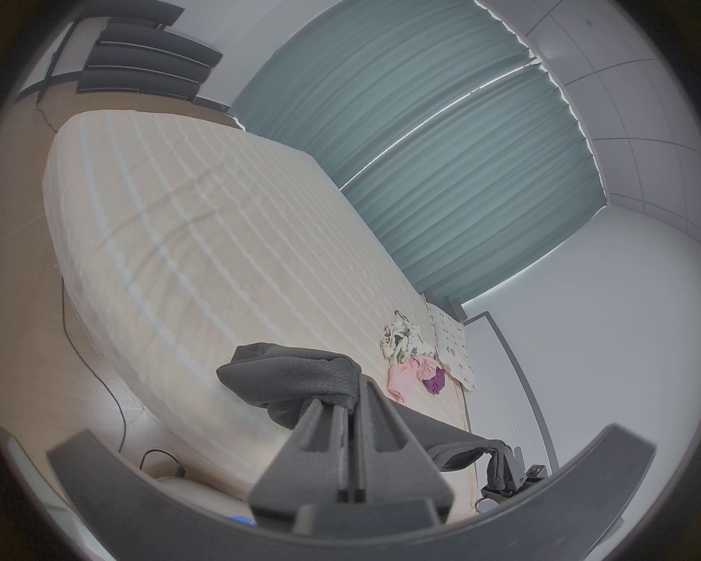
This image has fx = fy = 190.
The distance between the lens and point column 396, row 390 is 0.50 m.
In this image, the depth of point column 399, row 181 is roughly 1.52 m.
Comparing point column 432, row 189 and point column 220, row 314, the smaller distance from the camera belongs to point column 220, row 314.
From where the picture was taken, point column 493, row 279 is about 1.69 m away.
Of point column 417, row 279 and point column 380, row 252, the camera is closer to point column 380, row 252.
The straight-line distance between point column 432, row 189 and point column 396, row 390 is 1.60 m.
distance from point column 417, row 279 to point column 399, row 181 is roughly 0.98 m
